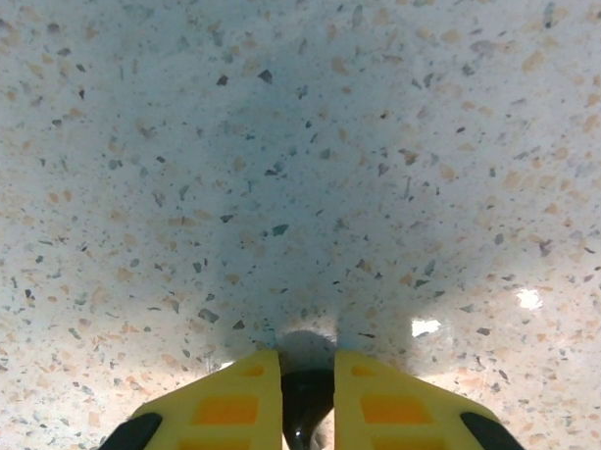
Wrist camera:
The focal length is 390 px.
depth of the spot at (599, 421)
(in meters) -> 0.093 m
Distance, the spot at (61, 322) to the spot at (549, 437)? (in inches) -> 5.0 in
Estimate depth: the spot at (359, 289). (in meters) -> 0.087 m
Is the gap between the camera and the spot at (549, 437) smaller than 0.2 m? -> yes
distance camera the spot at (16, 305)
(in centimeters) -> 9.5 cm
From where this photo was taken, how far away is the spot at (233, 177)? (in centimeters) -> 8.1 cm
